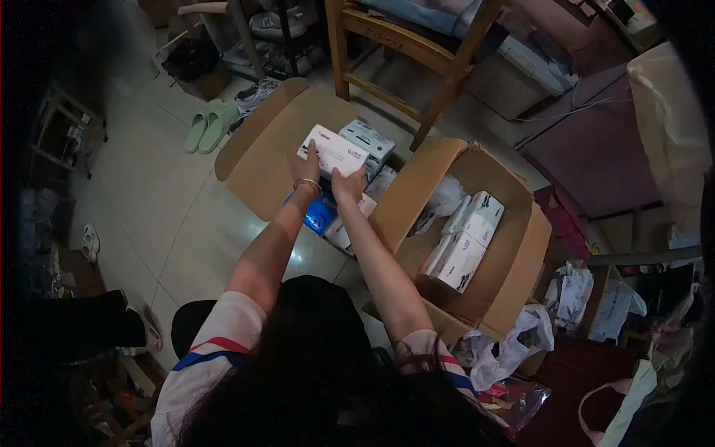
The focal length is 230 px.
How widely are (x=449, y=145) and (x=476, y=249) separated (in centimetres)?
27.9

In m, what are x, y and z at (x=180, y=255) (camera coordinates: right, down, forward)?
(-0.673, 0.110, 0.603)

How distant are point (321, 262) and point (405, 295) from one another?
40.7 centimetres

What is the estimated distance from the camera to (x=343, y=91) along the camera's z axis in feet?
2.18

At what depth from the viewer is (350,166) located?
47.8 centimetres

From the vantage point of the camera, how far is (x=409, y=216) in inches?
17.40

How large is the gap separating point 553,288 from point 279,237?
34.99 inches

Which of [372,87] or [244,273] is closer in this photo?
[244,273]

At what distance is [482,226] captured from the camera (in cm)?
57.3

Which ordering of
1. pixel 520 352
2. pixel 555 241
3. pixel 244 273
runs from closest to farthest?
pixel 244 273 < pixel 520 352 < pixel 555 241

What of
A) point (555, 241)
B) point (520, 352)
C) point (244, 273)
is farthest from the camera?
point (555, 241)

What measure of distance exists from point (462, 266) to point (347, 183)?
1.179 ft

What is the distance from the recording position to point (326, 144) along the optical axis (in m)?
0.47

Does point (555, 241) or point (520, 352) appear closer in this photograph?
point (520, 352)

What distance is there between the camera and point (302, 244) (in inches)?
26.92

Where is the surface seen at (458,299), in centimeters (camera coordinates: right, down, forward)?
(22.7, 19.3, 53.8)

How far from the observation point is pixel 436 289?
0.62 meters

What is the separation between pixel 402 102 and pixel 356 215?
0.40m

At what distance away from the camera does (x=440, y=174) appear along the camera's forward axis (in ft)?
1.50

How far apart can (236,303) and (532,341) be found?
31.49 inches

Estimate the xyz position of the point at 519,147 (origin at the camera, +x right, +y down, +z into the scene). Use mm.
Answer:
(605, -311, 747)

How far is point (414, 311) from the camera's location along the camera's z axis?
29.6 centimetres

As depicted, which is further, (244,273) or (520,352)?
(520,352)
